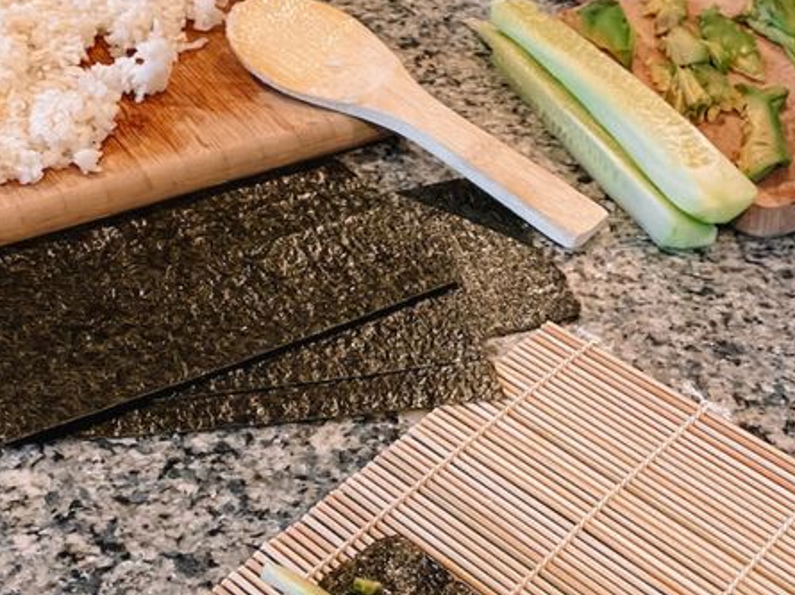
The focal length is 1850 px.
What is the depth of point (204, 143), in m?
0.71
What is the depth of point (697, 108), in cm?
73.8
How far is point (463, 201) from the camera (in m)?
0.72
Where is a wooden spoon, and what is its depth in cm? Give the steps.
Location: (397, 102)
Edge pixels: (236, 6), (597, 227)
Size in the image = √((597 − 236)² + (227 − 6)²) = 423 px
Real size ≈ 16.8 cm
Depth = focal length × real size ÷ size in the image = 1850 × 16.8 ÷ 423 = 73.5 cm
